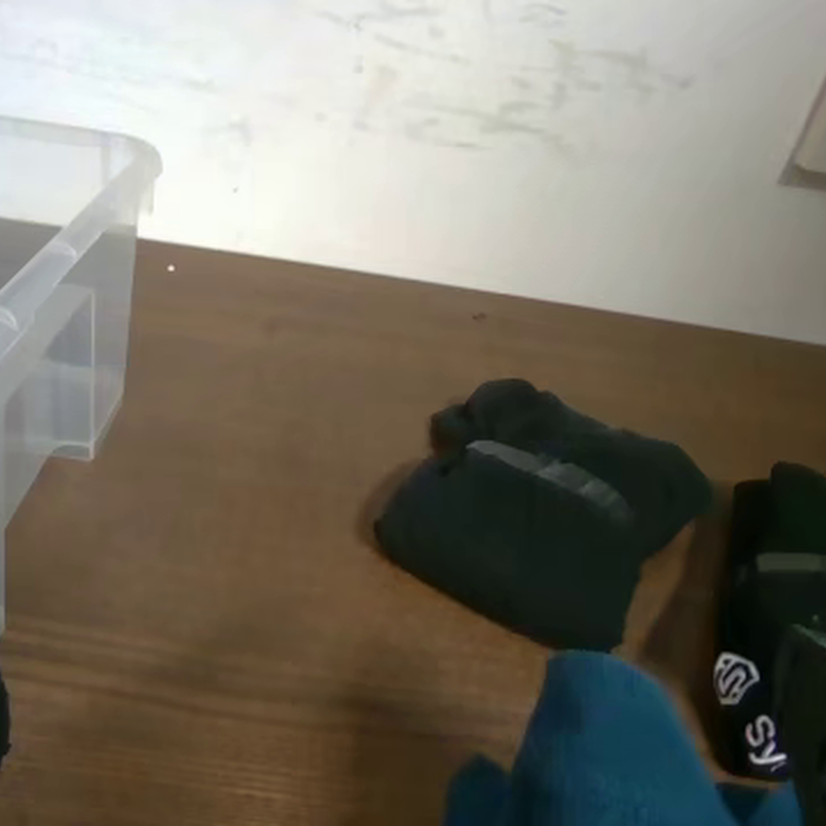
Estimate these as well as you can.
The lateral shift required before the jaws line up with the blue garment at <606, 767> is 53 mm right.
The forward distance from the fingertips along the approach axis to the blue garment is 40 mm.
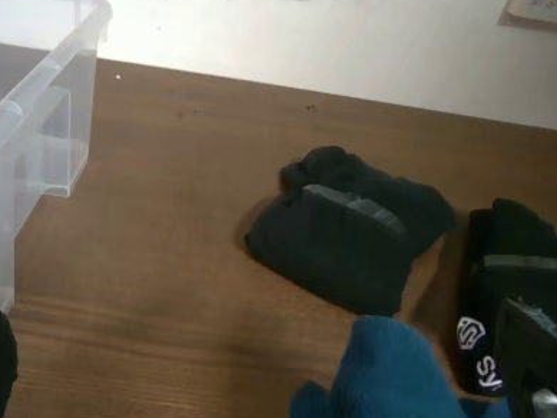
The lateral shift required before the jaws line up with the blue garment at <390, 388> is 53 mm right.
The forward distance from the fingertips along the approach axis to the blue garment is 40 mm.
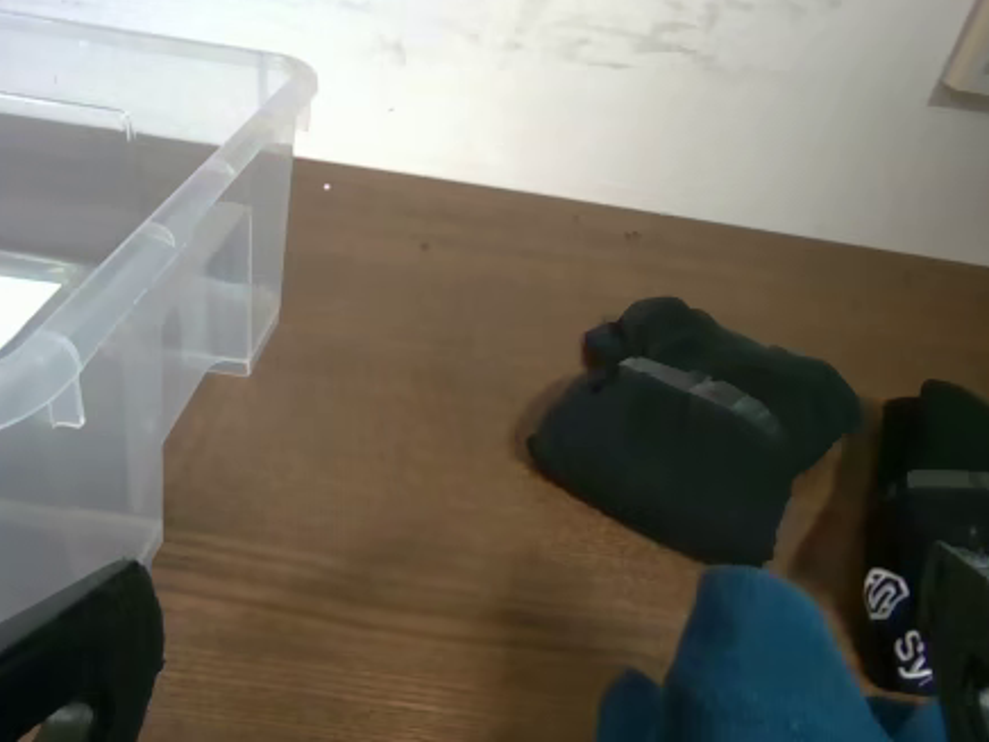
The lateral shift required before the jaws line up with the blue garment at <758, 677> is 55 mm right.
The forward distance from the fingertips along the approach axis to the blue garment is 44 mm.
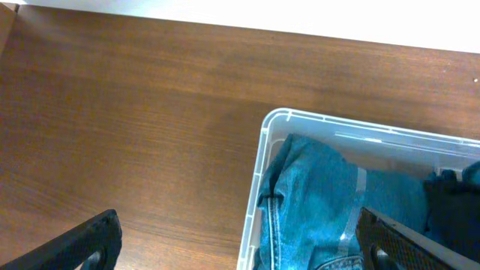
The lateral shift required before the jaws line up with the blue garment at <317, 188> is 103 mm right.
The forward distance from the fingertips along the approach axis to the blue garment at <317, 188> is 189 mm.
